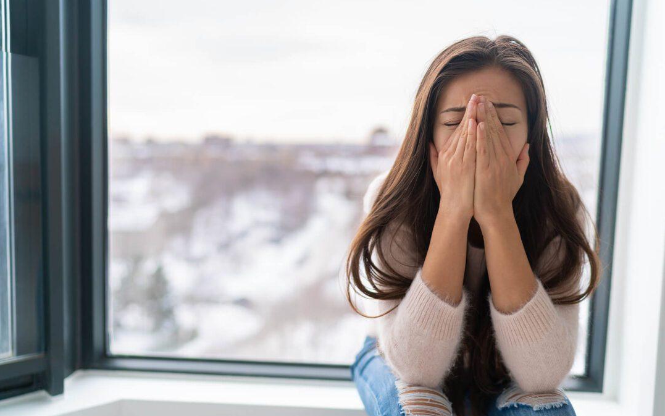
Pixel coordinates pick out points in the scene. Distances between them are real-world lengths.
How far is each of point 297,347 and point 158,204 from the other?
2.06 ft

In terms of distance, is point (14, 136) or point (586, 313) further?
point (586, 313)

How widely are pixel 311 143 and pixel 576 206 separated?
2.41 ft

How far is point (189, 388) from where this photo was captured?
1.24m

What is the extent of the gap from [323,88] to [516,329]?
850mm

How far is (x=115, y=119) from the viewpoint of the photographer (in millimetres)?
1316

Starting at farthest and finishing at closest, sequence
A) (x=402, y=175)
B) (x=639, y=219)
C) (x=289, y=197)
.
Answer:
(x=289, y=197) > (x=639, y=219) > (x=402, y=175)

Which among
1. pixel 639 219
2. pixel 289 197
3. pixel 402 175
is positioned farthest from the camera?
pixel 289 197

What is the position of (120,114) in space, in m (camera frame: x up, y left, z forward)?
(0.28, 0.63, 1.32)

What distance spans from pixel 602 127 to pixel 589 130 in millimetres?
31

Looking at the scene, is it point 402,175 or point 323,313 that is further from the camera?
point 323,313

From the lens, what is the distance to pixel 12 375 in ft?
3.51

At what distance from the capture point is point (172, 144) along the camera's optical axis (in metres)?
1.36

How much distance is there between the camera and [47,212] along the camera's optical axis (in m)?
1.07

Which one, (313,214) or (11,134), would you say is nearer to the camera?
(11,134)

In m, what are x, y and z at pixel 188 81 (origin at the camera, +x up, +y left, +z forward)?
(0.38, 0.43, 1.32)

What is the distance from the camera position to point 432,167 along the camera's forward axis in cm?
91

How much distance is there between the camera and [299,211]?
1388 millimetres

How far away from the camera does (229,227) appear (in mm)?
1397

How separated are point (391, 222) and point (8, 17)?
39.7 inches

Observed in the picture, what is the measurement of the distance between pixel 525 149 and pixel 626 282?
569 mm

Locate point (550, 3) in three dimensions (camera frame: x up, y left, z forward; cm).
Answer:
(57, -60, 123)

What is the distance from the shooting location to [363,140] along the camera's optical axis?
1.34 metres
